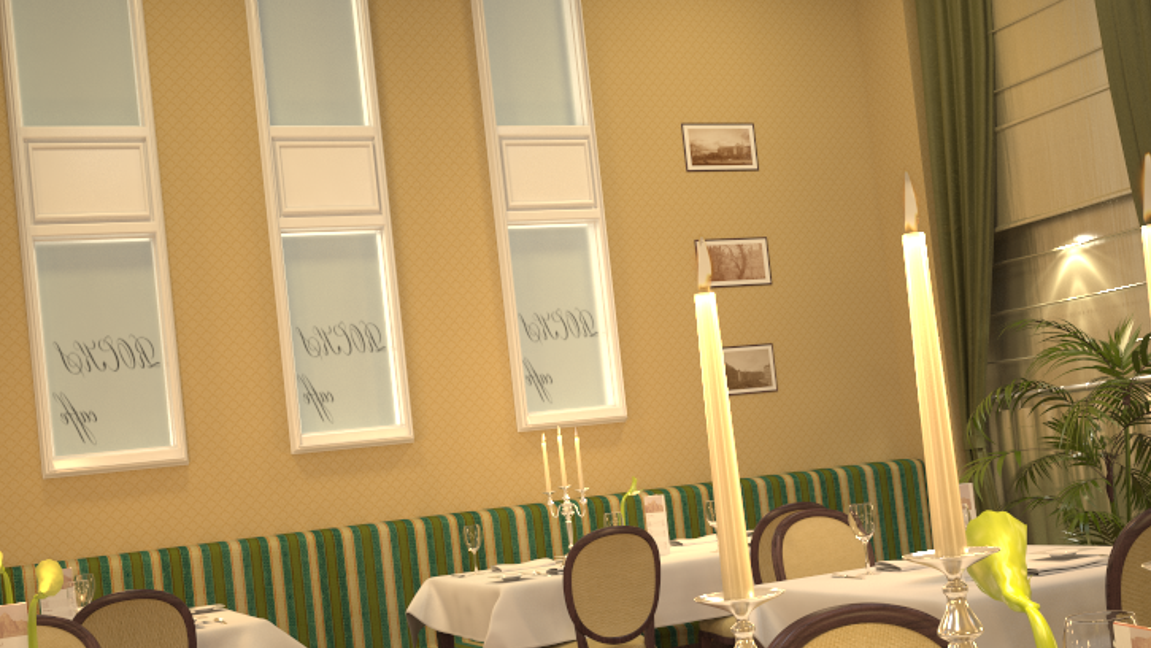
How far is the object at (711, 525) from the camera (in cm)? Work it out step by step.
Endpoints: (710, 499), (717, 551)
Physical size ≈ 23.8 cm
Apparent size = √((717 − 710)² + (551 − 499)²) = 52 px
Focal length ≈ 1410 px
Distance from the camera = focal length × physical size ÷ apparent size = 1410 × 23.8 ÷ 52 = 645.3 cm
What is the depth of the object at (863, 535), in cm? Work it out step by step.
Endpoints: (861, 502), (866, 574)
Physical size ≈ 23.2 cm
Apparent size = √((866 − 861)² + (574 − 502)²) = 72 px
Distance from the camera = focal length × physical size ÷ apparent size = 1410 × 23.2 ÷ 72 = 454.3 cm
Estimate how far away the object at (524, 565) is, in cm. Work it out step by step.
Endpoints: (488, 569), (559, 561)
Physical size ≈ 33.5 cm
Apparent size = √((559 − 488)² + (569 − 561)²) = 71 px
Distance from the camera = focal length × physical size ÷ apparent size = 1410 × 33.5 ÷ 71 = 665.3 cm
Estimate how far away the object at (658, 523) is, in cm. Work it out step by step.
Endpoints: (653, 494), (660, 561)
Physical size ≈ 31.5 cm
Apparent size = √((660 − 653)² + (561 − 494)²) = 67 px
Distance from the camera = focal length × physical size ÷ apparent size = 1410 × 31.5 ÷ 67 = 662.9 cm
